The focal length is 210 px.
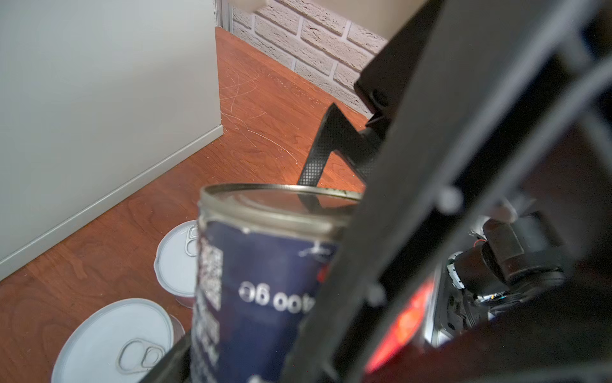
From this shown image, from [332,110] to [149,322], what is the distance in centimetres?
21.2

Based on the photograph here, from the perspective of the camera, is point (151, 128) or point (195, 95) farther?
point (195, 95)

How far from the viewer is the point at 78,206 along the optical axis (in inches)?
9.61

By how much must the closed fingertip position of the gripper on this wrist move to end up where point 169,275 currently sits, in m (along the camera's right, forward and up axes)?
(-0.122, 0.108, -0.015)

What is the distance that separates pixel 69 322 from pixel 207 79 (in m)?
0.301

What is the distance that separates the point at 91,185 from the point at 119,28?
0.520 ft

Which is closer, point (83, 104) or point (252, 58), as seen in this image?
point (83, 104)

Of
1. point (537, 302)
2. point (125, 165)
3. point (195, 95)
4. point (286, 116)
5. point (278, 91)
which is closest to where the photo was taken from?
point (537, 302)

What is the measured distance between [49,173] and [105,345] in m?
0.161

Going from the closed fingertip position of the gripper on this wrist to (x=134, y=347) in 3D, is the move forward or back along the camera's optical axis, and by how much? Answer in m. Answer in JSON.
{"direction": "forward", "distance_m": 0.077}

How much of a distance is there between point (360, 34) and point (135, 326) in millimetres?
609

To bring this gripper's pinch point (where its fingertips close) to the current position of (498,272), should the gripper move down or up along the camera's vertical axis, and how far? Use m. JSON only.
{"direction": "down", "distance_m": 0.034}

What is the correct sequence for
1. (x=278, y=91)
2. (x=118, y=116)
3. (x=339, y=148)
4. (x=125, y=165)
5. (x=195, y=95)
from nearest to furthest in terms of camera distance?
(x=339, y=148) < (x=118, y=116) < (x=125, y=165) < (x=195, y=95) < (x=278, y=91)

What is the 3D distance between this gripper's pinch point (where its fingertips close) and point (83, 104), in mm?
261

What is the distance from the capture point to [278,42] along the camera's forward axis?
1.962ft

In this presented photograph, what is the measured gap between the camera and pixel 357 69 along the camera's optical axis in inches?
21.08

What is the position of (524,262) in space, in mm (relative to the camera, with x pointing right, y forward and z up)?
(251, 241, -66)

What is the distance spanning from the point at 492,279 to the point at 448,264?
0.064 m

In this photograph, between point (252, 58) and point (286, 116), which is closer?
point (286, 116)

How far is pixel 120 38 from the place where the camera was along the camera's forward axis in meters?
0.196

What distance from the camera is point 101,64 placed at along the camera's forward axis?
19.3cm

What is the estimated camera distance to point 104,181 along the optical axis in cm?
25.5

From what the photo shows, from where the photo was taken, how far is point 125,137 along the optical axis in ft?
0.812

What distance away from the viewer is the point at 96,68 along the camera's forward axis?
7.57 inches

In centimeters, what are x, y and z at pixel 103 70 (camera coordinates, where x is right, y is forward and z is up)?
(-18.0, 19.7, 11.1)

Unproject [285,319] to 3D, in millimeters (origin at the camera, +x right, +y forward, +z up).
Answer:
(-3, 45, -23)

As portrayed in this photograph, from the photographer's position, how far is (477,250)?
0.284 meters
